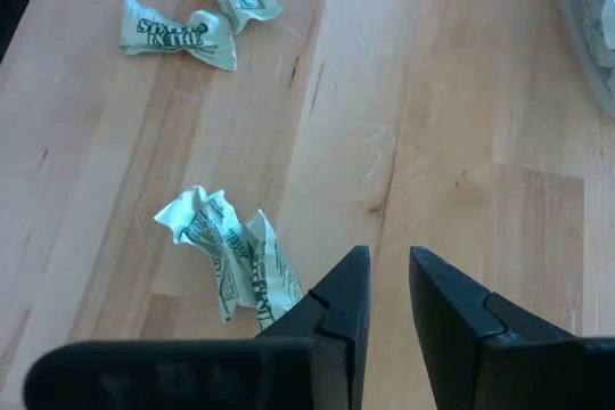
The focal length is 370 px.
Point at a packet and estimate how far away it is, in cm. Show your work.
Pixel: (153, 34)
Endpoints: (122, 25), (233, 43)
Apparent size = sqrt((233 - 122)**2 + (43 - 25)**2) = 112 px
Real size ~ 4.9 cm
Depth = focal length * real size / apparent size = 370 * 4.9 / 112 = 16.2 cm
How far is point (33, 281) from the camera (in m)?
0.147
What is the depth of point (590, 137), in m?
0.174
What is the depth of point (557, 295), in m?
0.156
